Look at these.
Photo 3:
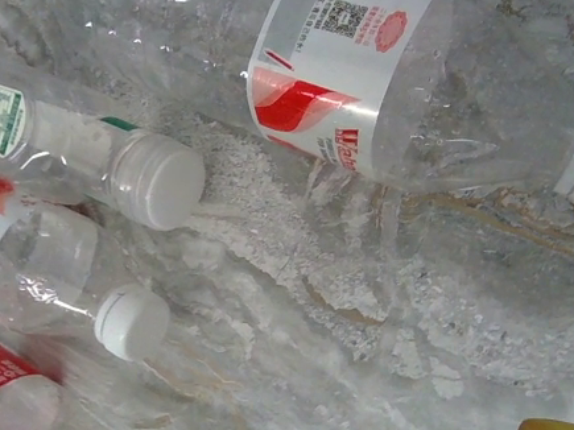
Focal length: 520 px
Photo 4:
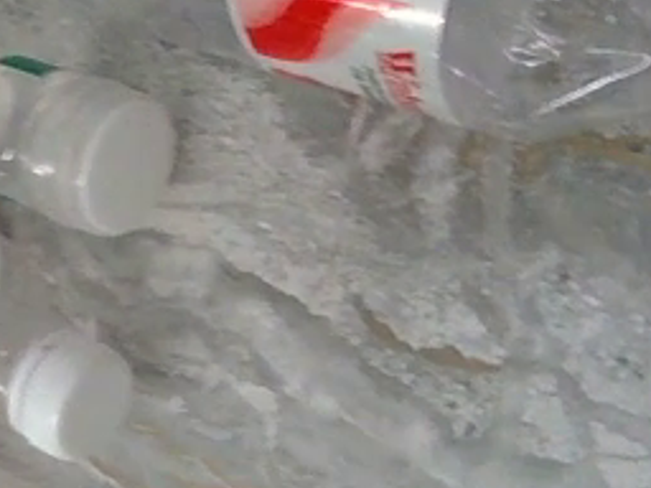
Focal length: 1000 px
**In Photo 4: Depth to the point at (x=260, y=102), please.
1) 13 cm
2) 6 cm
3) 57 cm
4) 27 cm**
4)

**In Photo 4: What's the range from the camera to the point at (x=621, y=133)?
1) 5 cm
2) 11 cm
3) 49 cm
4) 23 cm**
4)

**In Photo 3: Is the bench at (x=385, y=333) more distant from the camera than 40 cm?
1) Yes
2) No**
2)

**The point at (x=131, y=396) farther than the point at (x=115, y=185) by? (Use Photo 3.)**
4 cm

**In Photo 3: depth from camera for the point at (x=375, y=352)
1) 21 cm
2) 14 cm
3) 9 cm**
1)

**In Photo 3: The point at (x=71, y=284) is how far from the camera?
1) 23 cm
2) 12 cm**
1)

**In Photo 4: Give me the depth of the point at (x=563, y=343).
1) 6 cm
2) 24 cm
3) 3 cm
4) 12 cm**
2)

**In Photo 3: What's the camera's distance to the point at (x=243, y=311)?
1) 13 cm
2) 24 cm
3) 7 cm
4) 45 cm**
2)

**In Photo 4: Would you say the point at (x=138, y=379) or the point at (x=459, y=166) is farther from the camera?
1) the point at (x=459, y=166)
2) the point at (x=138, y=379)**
2)

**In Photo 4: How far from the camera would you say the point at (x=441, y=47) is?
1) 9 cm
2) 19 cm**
2)

